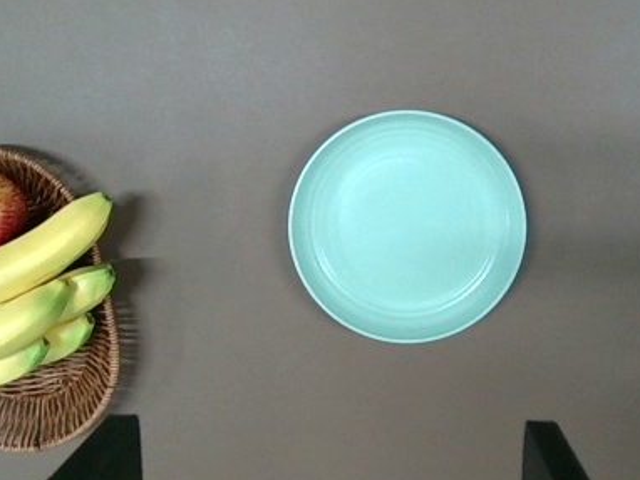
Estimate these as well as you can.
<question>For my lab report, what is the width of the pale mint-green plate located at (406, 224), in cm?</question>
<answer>20.0 centimetres</answer>
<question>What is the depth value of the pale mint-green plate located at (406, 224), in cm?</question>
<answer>56.3 centimetres</answer>
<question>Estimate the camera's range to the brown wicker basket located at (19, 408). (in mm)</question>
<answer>599 millimetres</answer>
